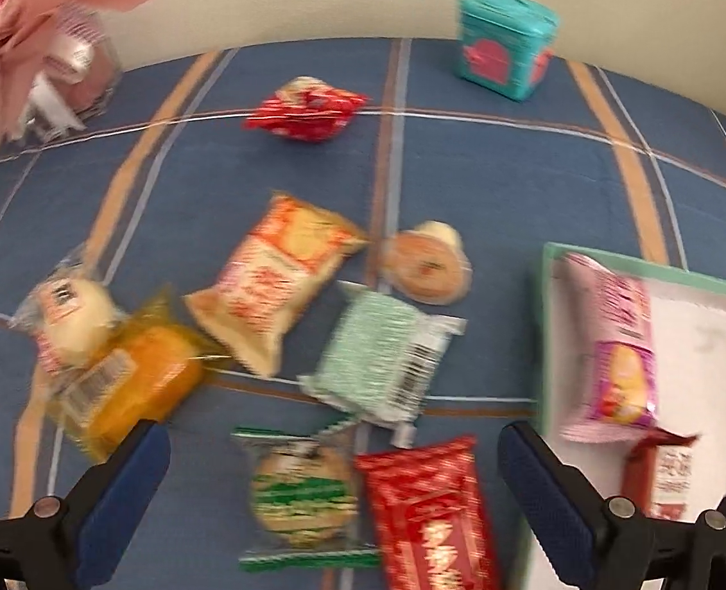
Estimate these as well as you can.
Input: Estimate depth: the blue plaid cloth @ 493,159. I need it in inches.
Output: Approx. 10.7 in
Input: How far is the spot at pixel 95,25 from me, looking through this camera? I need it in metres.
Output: Approx. 0.263 m
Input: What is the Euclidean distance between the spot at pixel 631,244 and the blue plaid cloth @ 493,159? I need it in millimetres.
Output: Approx. 121 mm
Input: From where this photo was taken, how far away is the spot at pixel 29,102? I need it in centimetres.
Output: Approx. 26.5 cm
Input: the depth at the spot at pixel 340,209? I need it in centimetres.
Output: Approx. 25.6 cm
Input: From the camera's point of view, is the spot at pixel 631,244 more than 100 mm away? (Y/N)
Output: Y
